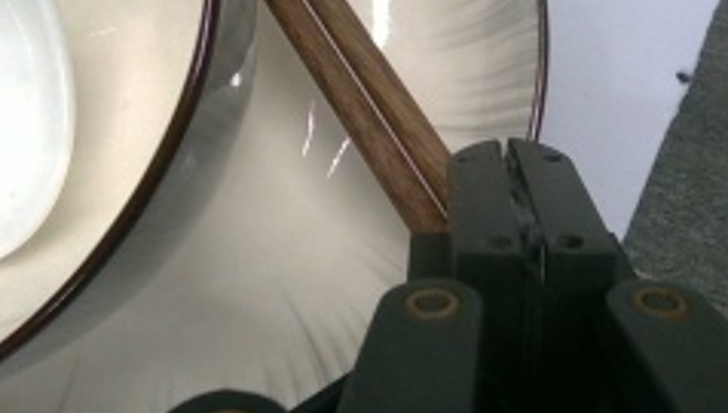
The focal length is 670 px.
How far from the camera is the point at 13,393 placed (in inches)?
5.65

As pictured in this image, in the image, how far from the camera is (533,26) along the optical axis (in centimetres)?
12.9

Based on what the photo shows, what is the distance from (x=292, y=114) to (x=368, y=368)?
0.307ft

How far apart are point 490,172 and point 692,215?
0.765 metres

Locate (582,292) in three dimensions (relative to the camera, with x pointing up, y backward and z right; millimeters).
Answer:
(-10, -77, 26)

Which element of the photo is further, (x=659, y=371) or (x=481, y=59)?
(x=481, y=59)

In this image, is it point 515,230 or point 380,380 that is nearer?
point 380,380

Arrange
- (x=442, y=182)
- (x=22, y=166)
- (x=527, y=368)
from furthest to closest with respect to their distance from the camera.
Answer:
(x=22, y=166) > (x=442, y=182) > (x=527, y=368)

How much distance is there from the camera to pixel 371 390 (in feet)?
0.202

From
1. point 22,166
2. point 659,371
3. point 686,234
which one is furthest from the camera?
point 686,234

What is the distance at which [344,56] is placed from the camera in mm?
117

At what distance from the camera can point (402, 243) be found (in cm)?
14.2

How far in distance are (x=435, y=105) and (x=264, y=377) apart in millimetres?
67

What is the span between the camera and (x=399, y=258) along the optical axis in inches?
5.57

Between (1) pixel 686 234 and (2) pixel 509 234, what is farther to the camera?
(1) pixel 686 234

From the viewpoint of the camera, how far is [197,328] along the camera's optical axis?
5.73 inches

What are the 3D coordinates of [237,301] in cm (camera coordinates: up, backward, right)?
(-2.0, -14.6, -2.6)

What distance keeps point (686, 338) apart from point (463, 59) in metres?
0.091

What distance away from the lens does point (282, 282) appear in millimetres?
145

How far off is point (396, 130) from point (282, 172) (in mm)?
42

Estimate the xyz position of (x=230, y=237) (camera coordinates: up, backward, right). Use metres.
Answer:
(-0.006, -0.149, -0.028)

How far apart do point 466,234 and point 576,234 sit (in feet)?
0.045

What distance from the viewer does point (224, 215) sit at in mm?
149
